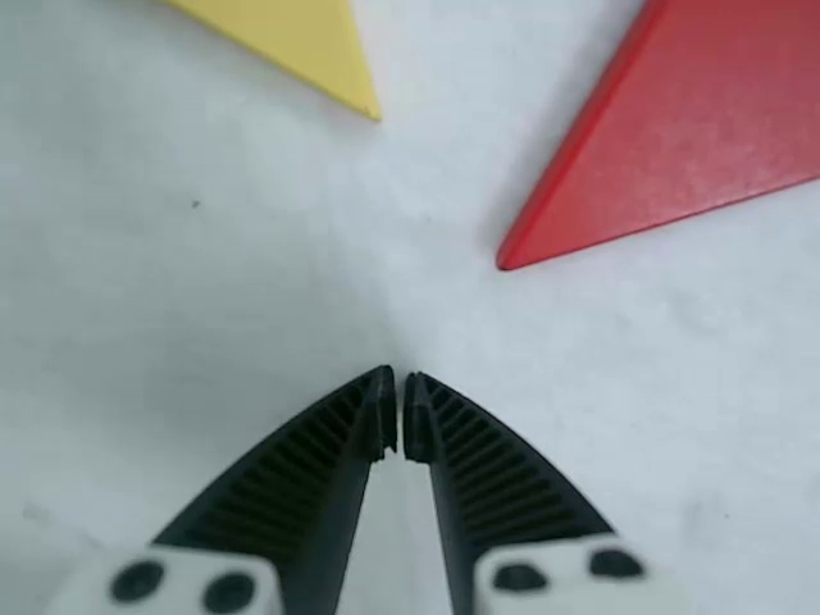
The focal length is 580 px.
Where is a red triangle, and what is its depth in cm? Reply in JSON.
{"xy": [692, 128], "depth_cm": 9.7}
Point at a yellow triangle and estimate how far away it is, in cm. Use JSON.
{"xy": [296, 39], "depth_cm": 9.2}
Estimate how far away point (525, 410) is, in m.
0.13
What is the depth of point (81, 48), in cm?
9.9
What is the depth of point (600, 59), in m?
0.10
